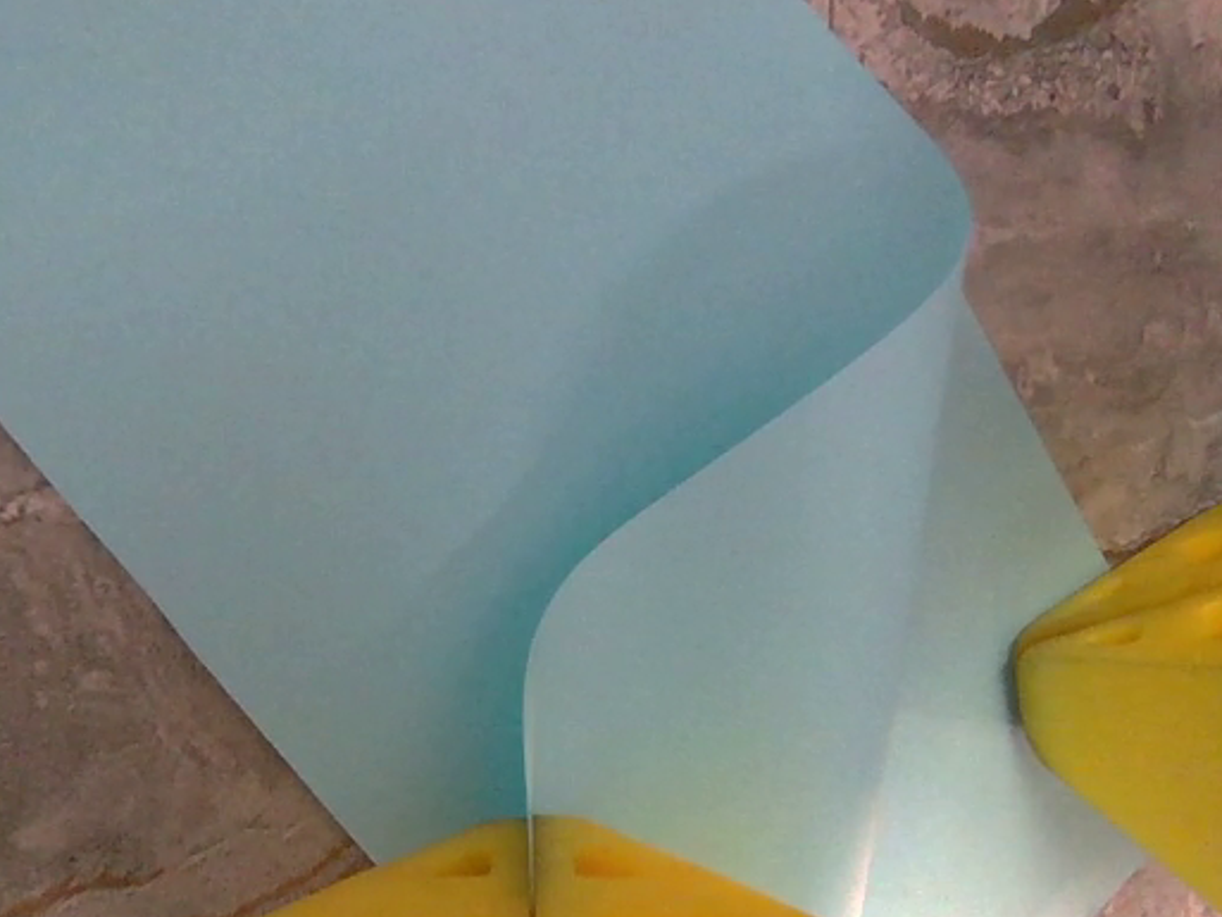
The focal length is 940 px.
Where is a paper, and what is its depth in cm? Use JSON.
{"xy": [368, 279], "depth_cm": 9.5}
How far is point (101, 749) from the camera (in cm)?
9.0
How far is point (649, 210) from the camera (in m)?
0.105
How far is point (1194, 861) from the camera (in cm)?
10.1
